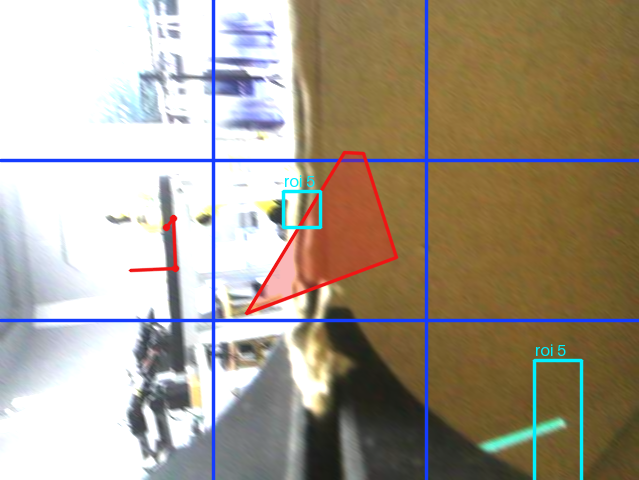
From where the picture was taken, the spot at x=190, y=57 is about 254 centimeters away.
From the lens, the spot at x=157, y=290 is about 624 centimeters away.
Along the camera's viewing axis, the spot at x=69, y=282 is 593 centimeters out.
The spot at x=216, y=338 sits 194 centimeters from the camera.
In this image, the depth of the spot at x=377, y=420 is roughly 7 centimeters.
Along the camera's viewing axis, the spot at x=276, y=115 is 242 centimeters out.
